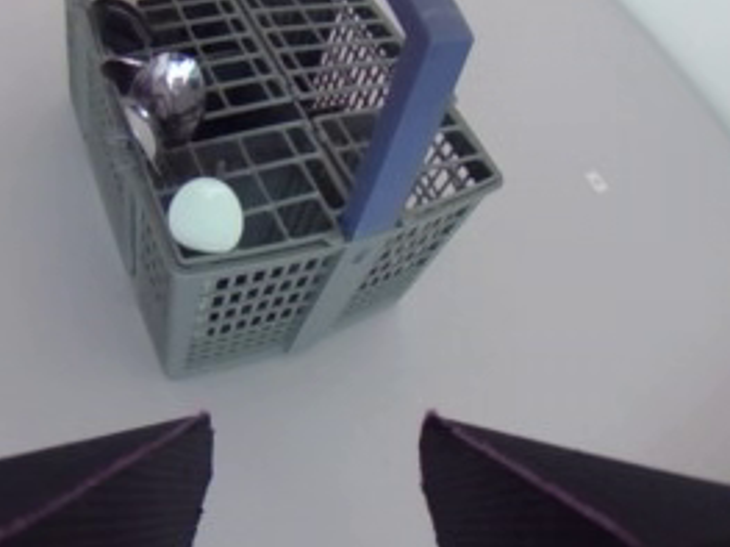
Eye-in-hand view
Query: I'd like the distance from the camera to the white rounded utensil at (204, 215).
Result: Roughly 19 centimetres.
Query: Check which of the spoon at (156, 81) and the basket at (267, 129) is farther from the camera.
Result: The more distant is the basket.
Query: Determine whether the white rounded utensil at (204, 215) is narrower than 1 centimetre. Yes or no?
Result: no
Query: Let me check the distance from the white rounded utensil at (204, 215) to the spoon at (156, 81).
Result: It comes to 6 centimetres.
